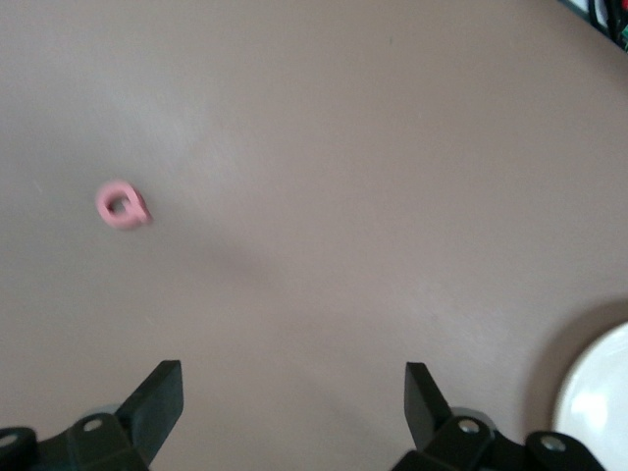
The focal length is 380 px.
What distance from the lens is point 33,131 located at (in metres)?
0.30

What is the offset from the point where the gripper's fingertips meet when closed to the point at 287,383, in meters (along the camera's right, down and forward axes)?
(-0.013, 0.053, 0.140)

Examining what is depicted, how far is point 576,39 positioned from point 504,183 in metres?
0.14

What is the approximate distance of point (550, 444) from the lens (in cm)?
9.4

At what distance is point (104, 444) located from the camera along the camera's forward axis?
9.7cm

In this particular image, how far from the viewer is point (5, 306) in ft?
0.97

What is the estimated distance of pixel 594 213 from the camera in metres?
0.32

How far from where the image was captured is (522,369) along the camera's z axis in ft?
1.03

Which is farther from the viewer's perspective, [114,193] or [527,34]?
[527,34]

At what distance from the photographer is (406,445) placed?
0.31m

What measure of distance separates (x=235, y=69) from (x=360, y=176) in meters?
0.14

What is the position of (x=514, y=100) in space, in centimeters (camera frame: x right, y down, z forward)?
(16.7, -11.8, 31.9)

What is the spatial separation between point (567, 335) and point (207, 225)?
312mm

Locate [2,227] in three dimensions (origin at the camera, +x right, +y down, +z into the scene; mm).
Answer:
(-248, -10, 297)

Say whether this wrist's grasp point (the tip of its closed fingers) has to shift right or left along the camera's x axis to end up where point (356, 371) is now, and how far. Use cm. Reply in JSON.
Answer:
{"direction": "right", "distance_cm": 4.2}

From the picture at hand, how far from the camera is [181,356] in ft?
0.98

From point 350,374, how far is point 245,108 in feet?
0.76

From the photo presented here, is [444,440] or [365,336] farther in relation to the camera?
[365,336]

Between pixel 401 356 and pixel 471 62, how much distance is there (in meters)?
0.25

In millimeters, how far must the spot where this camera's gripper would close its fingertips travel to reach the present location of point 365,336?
153

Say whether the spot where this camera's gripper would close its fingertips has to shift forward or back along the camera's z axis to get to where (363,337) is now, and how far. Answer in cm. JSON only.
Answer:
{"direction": "forward", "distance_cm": 14.4}

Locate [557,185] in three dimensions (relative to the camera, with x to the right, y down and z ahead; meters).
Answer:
(0.204, -0.046, 0.320)

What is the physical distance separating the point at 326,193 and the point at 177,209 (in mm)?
120

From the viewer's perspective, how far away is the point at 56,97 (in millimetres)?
301

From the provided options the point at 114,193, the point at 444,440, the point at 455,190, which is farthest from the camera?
the point at 455,190

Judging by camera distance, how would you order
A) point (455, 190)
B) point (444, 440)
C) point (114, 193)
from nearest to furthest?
point (444, 440), point (114, 193), point (455, 190)
